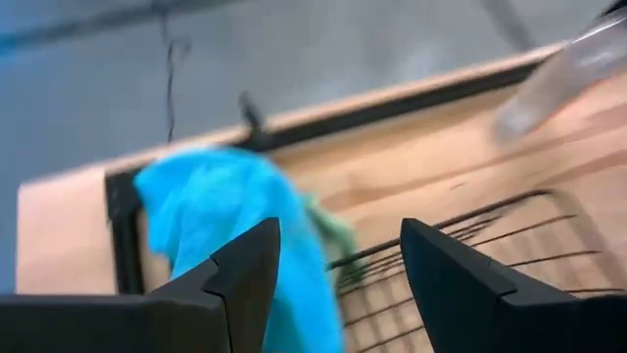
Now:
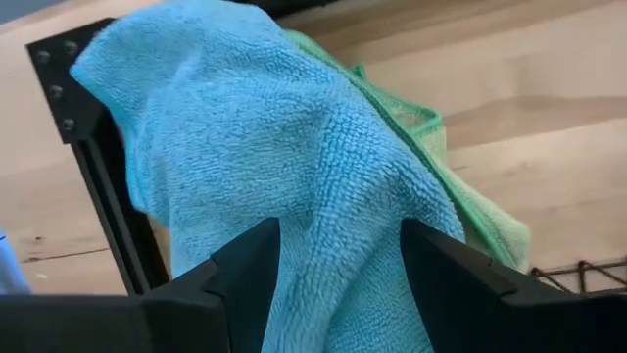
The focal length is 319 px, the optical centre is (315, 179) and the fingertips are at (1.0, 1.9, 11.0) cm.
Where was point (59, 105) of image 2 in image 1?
[113, 201]
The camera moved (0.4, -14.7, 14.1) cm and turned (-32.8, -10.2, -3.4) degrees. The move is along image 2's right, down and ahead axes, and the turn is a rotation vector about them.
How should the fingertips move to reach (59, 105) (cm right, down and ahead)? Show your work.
Match in image 1: (113, 201)
Lens distortion: small
Without the rotation = (113, 201) rotated by (32.8, 10.2, 3.4) degrees = (169, -1)
Parallax in x = 169 - 59 = 110 px
Pixels from centre = 169 - 315 = -146 px
Depth = (focal length × move right - pixels from centre × move ahead) / parallax = (319 × 0.4 - (-146) × 14.1) / 110 = (127.6 - (-2058.6)) / 110 = 2186.2 / 110 = 19.9 cm
Right of the camera ≈ -16.3 cm
Down from the camera ≈ -4.7 cm
Offset = (right, down, depth) - fingertips = (-16.3, -4.7, 19.9) - (1.0, 1.9, 11.0) = (-17.3, -6.6, 8.9) cm
Would the fingertips close on that exact spot? no
